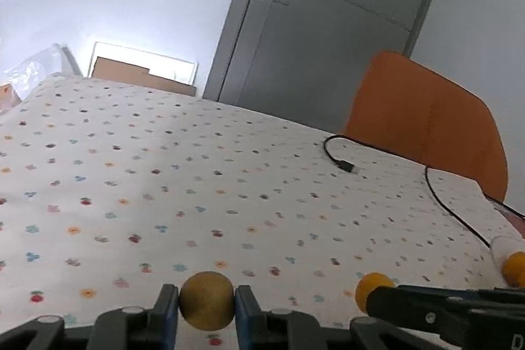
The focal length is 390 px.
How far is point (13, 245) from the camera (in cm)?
19.1
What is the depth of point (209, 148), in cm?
36.7
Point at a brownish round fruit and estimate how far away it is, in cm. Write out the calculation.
Pixel: (206, 299)
Edge pixels: (207, 271), (207, 331)
Size in pixels = 331 - 271 = 60 px
Physical size ≈ 2.3 cm
Distance = focal length * physical size / size in pixels = 390 * 2.3 / 60 = 14.9 cm
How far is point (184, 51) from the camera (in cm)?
156.2
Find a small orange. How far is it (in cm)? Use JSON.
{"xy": [369, 281], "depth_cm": 18.6}
